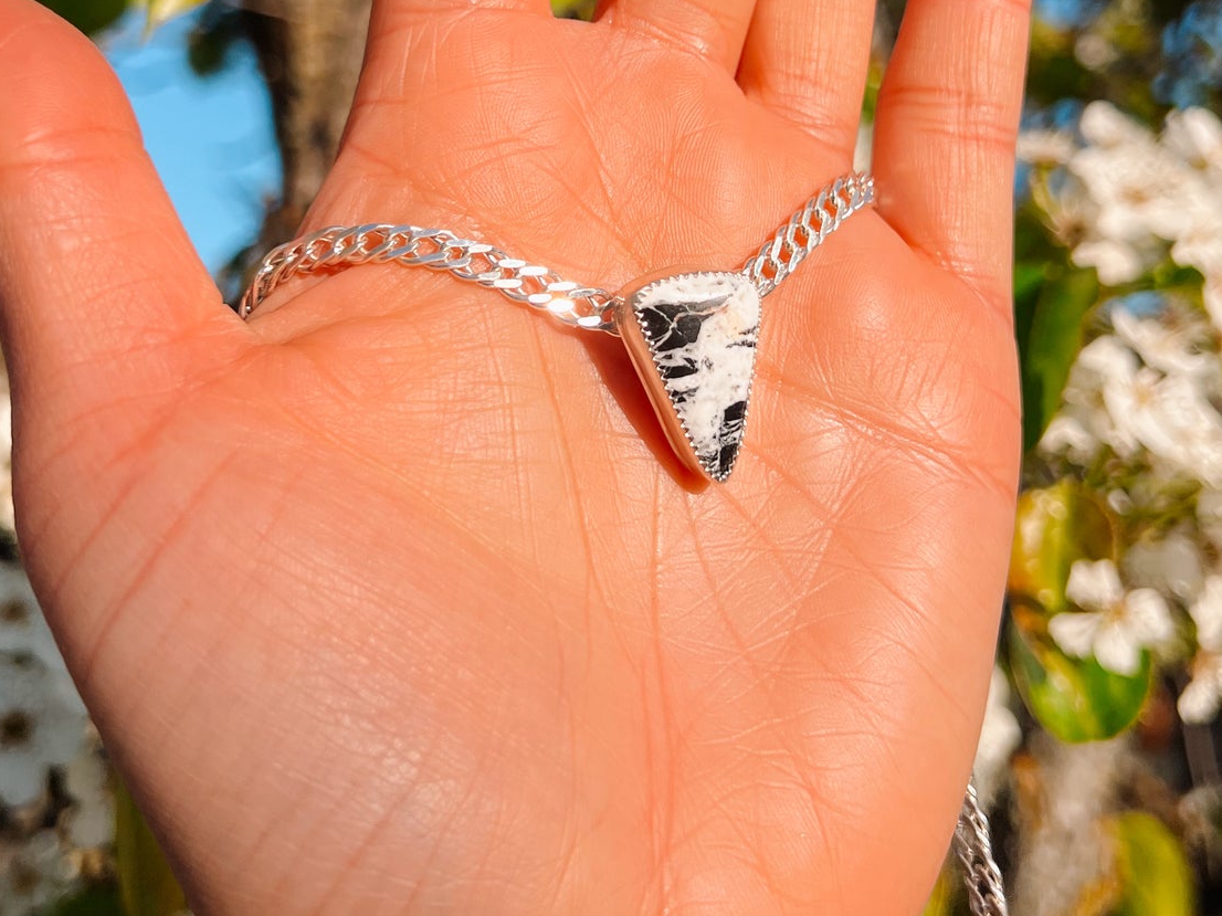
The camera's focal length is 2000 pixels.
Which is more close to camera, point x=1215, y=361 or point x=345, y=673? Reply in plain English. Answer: Of point x=1215, y=361 and point x=345, y=673, the lower depth value goes to point x=345, y=673.
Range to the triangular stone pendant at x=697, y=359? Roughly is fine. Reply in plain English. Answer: The triangular stone pendant at x=697, y=359 has a depth from the camera of 271 millimetres.
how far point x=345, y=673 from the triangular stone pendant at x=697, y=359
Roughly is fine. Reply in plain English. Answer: The distance of point x=345, y=673 from the triangular stone pendant at x=697, y=359 is about 63 millimetres.
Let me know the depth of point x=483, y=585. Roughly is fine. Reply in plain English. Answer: In this image, the depth of point x=483, y=585 is roughly 252 millimetres.
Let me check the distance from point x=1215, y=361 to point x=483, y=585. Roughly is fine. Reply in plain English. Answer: Going straight from point x=1215, y=361 to point x=483, y=585 covers 167 millimetres.
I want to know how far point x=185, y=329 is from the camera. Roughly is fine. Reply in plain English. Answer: The camera is separated from point x=185, y=329 by 251 millimetres.
